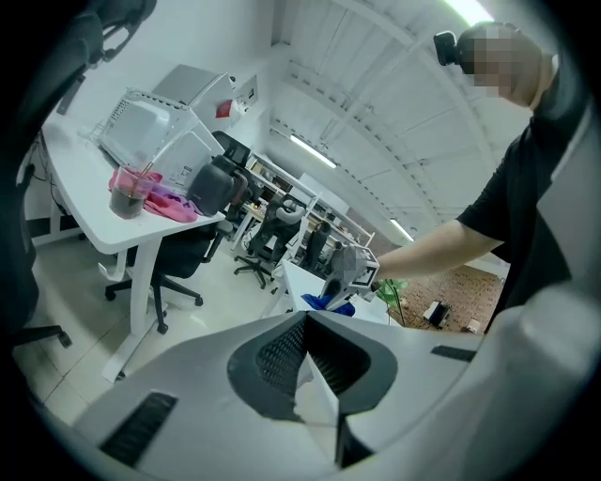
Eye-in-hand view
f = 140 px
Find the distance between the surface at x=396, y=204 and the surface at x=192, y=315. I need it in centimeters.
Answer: 454.3 centimeters
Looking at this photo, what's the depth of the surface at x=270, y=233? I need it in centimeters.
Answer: 166.7 centimeters
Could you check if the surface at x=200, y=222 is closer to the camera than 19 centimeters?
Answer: No
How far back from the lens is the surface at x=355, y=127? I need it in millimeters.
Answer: 1904 millimeters
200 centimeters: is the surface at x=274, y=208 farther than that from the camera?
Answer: No
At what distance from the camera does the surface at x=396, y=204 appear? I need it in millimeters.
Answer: 3460 millimeters
